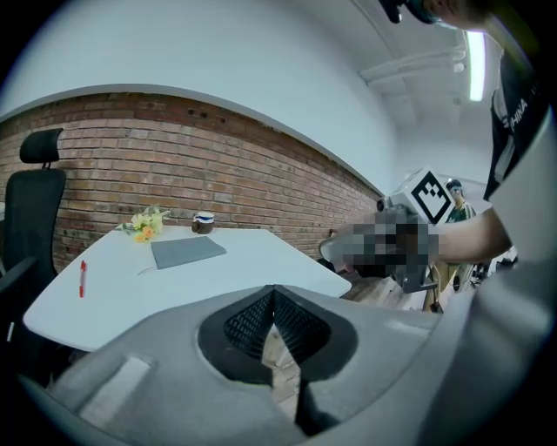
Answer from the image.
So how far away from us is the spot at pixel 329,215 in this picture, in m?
1.36 metres
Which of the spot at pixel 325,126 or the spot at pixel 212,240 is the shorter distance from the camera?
The spot at pixel 212,240
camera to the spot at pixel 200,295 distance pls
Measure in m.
0.23 metres
